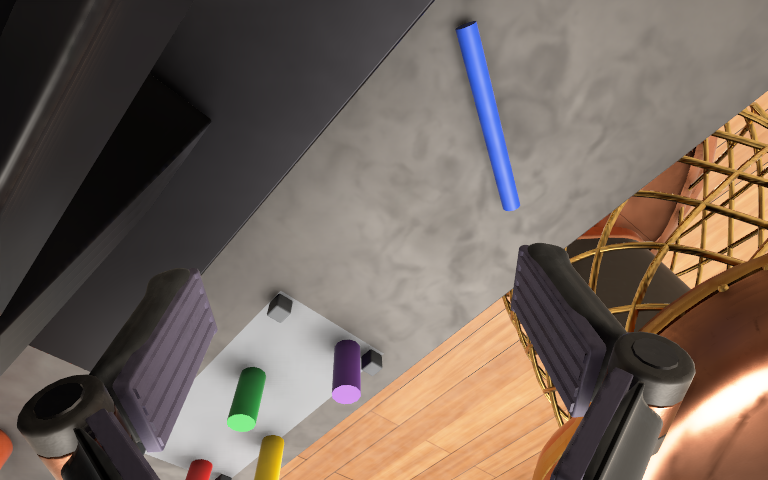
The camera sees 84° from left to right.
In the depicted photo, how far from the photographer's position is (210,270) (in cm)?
36.7

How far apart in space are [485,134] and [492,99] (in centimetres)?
2.5

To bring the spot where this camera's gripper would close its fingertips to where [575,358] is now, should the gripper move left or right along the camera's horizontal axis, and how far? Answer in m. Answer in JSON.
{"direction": "right", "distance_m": 0.052}

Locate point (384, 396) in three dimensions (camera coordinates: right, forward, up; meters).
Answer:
(0.002, 1.470, -0.540)

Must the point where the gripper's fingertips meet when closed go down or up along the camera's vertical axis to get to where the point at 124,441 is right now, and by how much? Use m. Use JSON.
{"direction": "down", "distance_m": 0.022}

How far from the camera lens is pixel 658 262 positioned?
0.457 m

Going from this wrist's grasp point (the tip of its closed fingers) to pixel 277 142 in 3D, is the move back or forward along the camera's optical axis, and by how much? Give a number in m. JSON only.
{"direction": "forward", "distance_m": 0.136}

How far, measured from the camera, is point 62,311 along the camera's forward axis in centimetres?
33.1

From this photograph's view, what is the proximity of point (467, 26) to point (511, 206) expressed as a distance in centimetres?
13.6

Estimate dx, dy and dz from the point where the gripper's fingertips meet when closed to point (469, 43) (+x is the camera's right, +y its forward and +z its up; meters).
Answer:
(0.061, 0.136, 0.140)

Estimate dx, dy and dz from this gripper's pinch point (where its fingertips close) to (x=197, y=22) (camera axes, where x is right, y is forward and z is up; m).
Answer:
(-0.096, 0.098, 0.134)

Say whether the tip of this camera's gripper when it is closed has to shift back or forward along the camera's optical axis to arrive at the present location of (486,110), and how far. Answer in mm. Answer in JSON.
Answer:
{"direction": "forward", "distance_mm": 159}

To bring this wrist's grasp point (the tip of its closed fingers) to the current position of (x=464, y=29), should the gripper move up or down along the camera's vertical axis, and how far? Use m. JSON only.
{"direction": "up", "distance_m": 0.147}

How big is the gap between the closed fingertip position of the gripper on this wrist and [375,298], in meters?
0.261

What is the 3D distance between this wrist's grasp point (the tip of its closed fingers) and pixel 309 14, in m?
0.174

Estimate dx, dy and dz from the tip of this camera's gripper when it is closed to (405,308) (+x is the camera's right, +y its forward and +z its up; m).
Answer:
(0.027, 0.267, -0.050)

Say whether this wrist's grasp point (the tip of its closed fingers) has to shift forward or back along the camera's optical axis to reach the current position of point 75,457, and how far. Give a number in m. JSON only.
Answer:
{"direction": "back", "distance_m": 0.053}

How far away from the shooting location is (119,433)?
0.261 ft

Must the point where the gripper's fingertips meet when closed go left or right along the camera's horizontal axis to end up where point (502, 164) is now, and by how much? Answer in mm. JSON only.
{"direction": "right", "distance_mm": 94}
